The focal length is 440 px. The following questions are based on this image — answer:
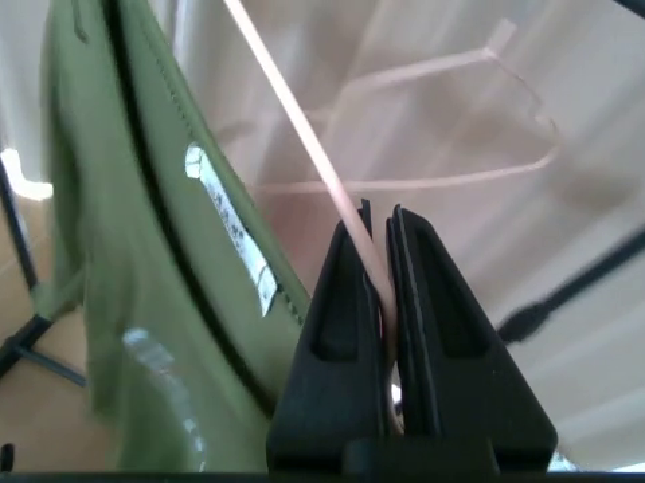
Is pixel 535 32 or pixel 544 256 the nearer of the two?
pixel 535 32

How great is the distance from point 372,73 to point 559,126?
0.260m

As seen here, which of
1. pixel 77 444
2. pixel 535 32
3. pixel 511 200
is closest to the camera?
pixel 535 32

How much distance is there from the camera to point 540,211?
0.649m

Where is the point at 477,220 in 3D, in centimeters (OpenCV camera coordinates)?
(26.1, -3.4, 71.3)

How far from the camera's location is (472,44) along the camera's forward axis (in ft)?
1.717

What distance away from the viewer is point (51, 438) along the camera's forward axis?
890 millimetres

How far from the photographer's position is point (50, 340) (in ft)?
3.223

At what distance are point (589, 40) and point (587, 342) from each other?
0.600 metres

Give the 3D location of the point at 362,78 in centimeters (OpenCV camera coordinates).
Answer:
(5.8, -23.0, 61.2)

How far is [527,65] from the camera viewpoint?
0.513m

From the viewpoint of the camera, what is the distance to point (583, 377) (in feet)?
2.999

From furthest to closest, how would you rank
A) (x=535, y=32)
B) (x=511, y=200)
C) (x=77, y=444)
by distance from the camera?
(x=77, y=444) > (x=511, y=200) > (x=535, y=32)

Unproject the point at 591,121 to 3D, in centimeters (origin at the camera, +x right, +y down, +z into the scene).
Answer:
(34.4, -15.3, 53.1)

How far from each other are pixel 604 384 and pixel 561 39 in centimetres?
77.8

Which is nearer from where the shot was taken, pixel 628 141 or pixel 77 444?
pixel 628 141

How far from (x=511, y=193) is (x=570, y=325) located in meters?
0.338

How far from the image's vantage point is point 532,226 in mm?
674

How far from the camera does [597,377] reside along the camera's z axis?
2.953ft

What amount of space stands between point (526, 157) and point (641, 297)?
13.65 inches

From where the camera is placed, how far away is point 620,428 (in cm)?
99.3

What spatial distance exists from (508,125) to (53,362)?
1.004 m

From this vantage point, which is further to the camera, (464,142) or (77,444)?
(77,444)
